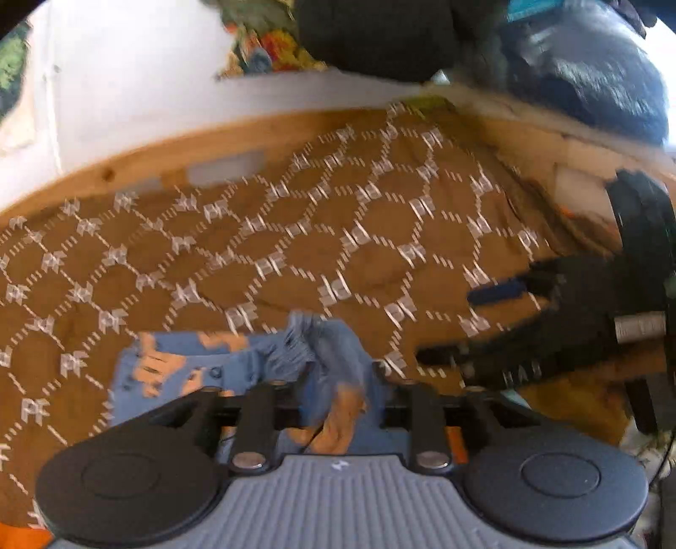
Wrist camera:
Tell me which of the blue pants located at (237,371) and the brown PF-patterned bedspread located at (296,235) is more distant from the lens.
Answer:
the brown PF-patterned bedspread
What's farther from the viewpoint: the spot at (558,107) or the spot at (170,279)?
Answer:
the spot at (558,107)
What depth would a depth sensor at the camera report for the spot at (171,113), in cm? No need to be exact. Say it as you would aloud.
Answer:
forty-three centimetres
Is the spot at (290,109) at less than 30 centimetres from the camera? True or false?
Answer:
false
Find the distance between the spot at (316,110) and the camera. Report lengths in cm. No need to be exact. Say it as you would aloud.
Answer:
fifty-two centimetres
